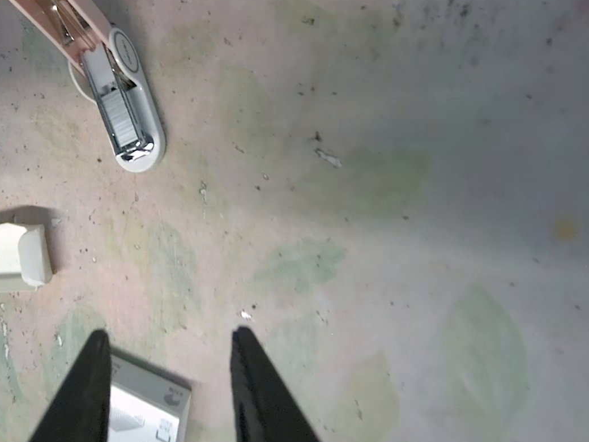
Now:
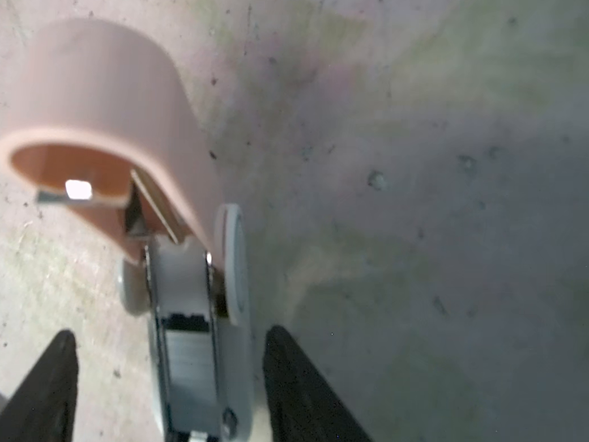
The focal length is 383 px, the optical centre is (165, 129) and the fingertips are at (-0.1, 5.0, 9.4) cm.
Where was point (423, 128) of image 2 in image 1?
out of view
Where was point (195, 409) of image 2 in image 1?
[126, 133]
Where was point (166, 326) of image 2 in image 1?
[101, 96]
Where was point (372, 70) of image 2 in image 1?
out of view
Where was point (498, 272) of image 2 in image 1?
[244, 13]
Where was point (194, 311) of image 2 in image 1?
[110, 80]
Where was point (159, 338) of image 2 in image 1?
[100, 103]
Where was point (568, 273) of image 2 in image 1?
out of view
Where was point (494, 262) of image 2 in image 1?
[241, 9]
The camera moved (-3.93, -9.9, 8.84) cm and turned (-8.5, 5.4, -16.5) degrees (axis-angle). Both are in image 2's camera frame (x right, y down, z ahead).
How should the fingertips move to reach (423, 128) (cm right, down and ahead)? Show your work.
In image 1: out of view, so can't triangulate
Depth by eye ~ 9.2 cm
Right of the camera = (x - centre x) * depth / focal length = (423 - 165) * 9.2 / 383 = 6.2 cm
Down from the camera = (y - centre y) * depth / focal length = (128 - 129) * 9.2 / 383 = 0.0 cm
Offset = (right, down, depth) - fingertips = (6.2, 0.0, 9.2) - (-0.1, 5.0, 9.4) = (6.3, -5.0, -0.2) cm
Between the fingers? no
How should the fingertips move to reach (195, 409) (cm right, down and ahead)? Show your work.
In image 1: (126, 133)
Lens distortion: small
Without the rotation = (126, 133) rotated by (8.5, -5.4, 16.5) degrees = (98, 59)
Parallax in y = 59 - 409 = -350 px
Pixels from centre = 59 - 129 = -70 px
Depth = (focal length * move down - pixels from centre * move ahead) / parallax = (383 * (-9.9) - (-70) * 8.84) / (-350) = (-3791.7 - (-618.8)) / (-350) = -3172.9 / (-350) = 9.1 cm
Right of the camera ~ 0.7 cm
Down from the camera ~ 6.2 cm
Offset = (right, down, depth) - fingertips = (0.7, 6.2, 9.1) - (-0.1, 5.0, 9.4) = (0.8, 1.2, -0.3) cm
Between the fingers? yes
